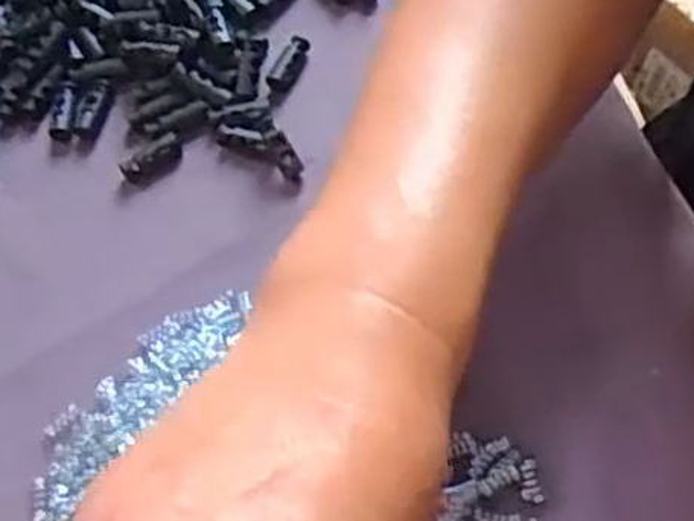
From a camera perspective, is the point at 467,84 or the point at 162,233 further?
the point at 162,233

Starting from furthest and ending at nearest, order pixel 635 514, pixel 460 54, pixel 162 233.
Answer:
pixel 162 233 → pixel 635 514 → pixel 460 54

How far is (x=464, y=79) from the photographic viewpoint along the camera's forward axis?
10.58 inches

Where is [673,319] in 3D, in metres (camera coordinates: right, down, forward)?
(0.114, 0.020, 0.334)

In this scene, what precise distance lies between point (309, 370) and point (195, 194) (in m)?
0.173

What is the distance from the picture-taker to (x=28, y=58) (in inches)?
16.11

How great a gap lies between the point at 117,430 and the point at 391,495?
135mm

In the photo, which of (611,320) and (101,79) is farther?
(101,79)

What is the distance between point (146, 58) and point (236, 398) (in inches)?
8.31

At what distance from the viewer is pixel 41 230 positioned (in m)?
0.386

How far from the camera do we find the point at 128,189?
393 mm

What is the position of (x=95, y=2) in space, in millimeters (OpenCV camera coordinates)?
(-105, -108, 429)

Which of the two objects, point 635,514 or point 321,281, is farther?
point 635,514

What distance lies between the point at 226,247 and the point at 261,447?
0.161 metres

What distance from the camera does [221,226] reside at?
1.246 feet

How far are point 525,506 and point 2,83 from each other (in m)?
0.268

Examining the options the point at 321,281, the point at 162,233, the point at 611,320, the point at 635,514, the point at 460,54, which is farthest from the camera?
the point at 162,233

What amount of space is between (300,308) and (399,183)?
41 millimetres

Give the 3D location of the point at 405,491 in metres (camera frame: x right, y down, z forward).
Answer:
(0.014, 0.053, 0.224)

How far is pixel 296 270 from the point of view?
25.2 centimetres

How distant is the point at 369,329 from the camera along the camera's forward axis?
0.232 metres

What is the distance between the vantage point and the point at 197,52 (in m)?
0.406

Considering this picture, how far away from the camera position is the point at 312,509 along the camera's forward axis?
0.212 m
